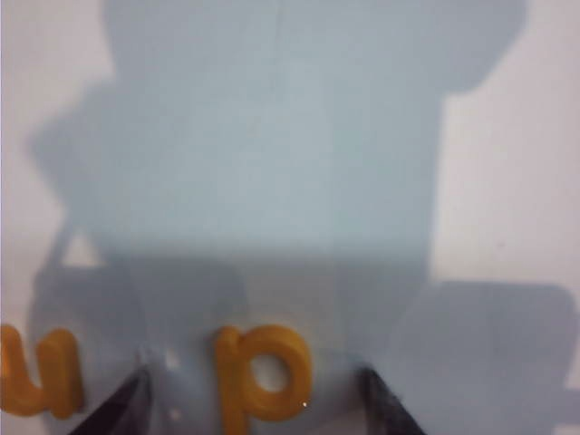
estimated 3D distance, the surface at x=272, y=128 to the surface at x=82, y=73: 1.7 in
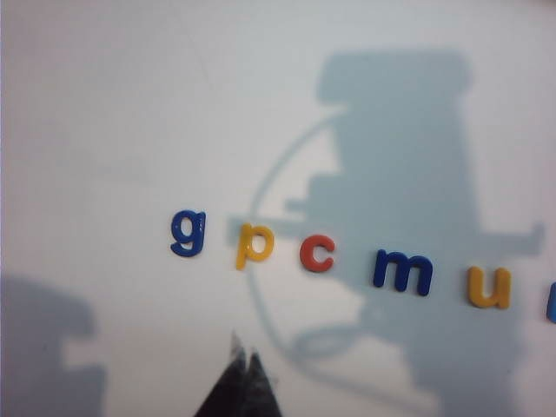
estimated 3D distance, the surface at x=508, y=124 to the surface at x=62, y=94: 11.8 in
